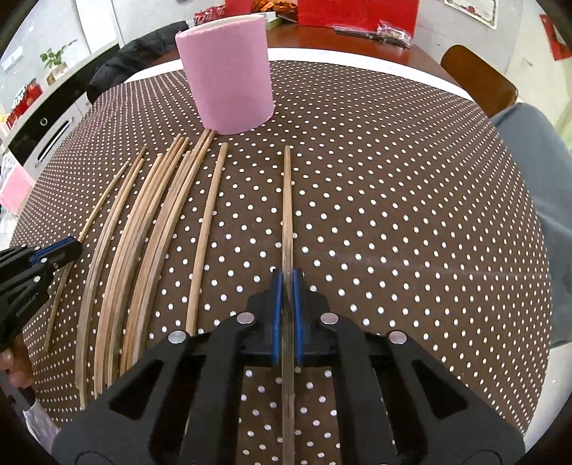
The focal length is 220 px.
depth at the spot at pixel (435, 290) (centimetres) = 11.5
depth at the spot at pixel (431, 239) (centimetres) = 13.4
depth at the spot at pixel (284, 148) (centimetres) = 18.1
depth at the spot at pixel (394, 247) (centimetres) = 13.4
